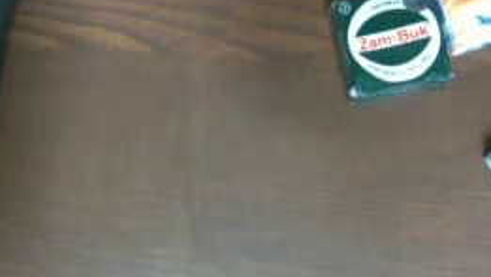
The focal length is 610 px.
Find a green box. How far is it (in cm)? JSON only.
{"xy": [386, 25], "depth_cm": 37.3}
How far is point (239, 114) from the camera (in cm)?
39.7
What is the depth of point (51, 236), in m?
0.396
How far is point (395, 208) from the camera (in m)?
0.384
